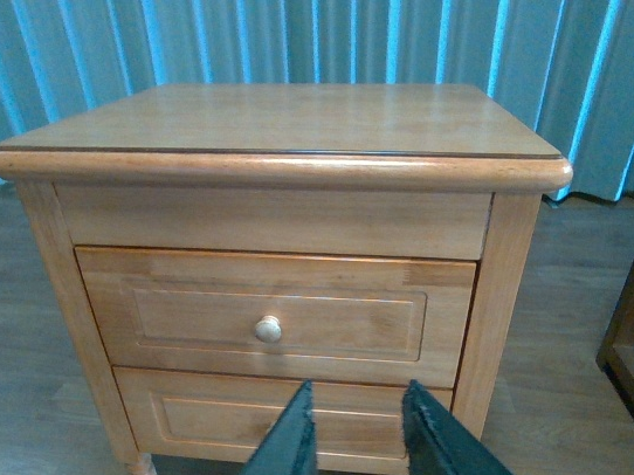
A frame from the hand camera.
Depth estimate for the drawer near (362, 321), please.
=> 43.9 centimeters
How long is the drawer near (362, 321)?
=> 36.4 centimeters
